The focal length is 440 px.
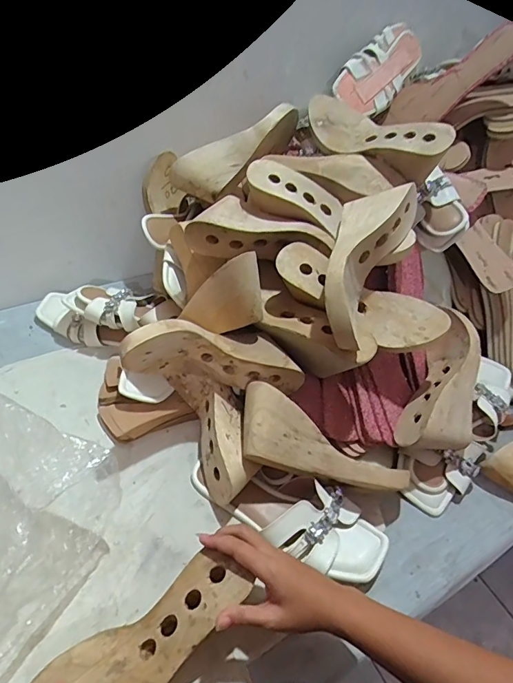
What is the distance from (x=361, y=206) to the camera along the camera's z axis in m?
0.556

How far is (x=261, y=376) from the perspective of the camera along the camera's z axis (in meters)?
0.557

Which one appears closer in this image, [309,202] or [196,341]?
[196,341]

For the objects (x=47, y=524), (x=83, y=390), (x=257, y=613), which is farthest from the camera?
(x=83, y=390)

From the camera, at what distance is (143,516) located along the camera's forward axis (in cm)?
52.6

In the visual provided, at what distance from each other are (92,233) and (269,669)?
0.660 m

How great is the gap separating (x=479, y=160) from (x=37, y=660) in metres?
0.858

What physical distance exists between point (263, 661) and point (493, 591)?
3.528 feet

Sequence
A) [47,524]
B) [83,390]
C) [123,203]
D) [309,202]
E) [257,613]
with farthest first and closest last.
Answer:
[123,203] → [83,390] → [309,202] → [47,524] → [257,613]

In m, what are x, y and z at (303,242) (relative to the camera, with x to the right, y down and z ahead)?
(0.060, -0.129, 0.571)

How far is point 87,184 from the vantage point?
27.43 inches

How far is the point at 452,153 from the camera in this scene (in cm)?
68.9

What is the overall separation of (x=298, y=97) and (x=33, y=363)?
0.596 metres

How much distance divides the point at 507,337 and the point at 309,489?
1.246 ft

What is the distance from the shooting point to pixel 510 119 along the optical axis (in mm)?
654

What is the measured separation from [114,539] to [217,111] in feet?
2.046

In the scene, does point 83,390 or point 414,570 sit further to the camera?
point 83,390

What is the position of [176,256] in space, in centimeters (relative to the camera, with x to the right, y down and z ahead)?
(-11.4, -12.2, 62.9)

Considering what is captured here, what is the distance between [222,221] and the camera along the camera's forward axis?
543 millimetres

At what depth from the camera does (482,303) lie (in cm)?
66.0

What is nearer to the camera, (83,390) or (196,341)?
(196,341)

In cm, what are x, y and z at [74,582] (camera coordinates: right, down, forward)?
(-19.4, 25.8, 47.0)

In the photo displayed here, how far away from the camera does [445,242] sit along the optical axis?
0.600 meters
